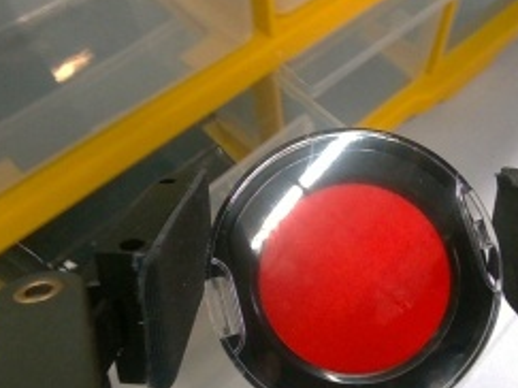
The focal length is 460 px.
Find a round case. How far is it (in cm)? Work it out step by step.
Location: (354, 276)
Endpoints: (209, 277), (499, 277)
Size in pixels = 499 − 209 = 290 px
Real size ≈ 5.5 cm
Depth = focal length × real size ÷ size in pixels = 460 × 5.5 ÷ 290 = 8.7 cm
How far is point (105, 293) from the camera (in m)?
0.07
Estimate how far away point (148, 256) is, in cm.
7.1
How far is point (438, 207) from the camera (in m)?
0.09
